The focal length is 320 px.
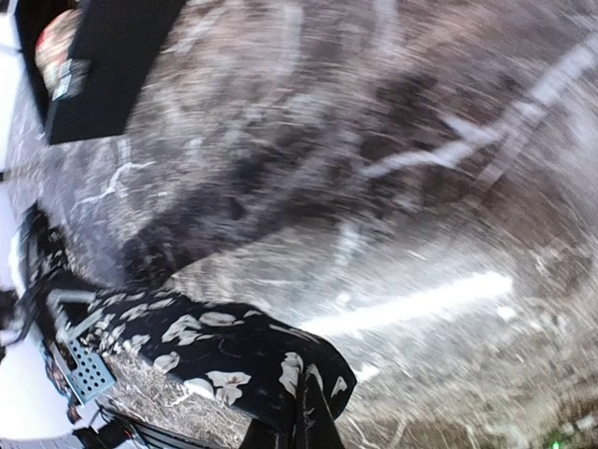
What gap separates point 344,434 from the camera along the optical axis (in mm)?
215

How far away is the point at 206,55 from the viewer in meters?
0.19

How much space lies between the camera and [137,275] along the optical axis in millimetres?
306

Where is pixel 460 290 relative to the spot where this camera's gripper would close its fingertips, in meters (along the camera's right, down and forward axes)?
(0.086, -0.019, 0.051)

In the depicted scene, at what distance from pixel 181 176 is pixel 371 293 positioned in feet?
0.51

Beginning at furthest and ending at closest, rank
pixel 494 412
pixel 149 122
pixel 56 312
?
pixel 56 312, pixel 149 122, pixel 494 412

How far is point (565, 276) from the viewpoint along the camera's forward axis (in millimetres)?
112

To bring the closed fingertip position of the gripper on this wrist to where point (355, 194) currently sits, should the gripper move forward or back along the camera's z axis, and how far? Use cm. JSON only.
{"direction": "forward", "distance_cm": 6.8}

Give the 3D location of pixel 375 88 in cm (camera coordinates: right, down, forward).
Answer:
(4.1, -6.6, 14.1)

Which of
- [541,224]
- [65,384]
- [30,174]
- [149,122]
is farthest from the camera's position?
[65,384]

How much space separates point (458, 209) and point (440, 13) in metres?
0.09

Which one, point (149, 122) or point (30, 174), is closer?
point (149, 122)

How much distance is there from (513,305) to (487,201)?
2.18 inches

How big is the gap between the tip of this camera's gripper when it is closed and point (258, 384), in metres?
0.02

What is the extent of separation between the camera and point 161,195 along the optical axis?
24.7cm

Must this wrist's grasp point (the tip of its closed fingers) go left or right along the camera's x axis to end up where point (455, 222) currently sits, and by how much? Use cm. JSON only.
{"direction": "right", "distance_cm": 7.8}

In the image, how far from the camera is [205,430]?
0.34 metres

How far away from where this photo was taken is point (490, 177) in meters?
0.12

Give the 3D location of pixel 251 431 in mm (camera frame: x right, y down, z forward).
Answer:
(-9, 47, 63)

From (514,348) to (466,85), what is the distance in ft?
0.44

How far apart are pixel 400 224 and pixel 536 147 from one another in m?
0.08

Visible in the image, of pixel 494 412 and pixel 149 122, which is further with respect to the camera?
pixel 149 122

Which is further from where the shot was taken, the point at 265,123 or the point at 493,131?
the point at 265,123

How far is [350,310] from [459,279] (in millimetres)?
66

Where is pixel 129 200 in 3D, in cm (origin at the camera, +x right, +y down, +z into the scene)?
(-15.2, -2.3, 27.6)

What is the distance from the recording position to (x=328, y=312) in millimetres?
191

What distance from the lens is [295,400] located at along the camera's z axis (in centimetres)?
7.6
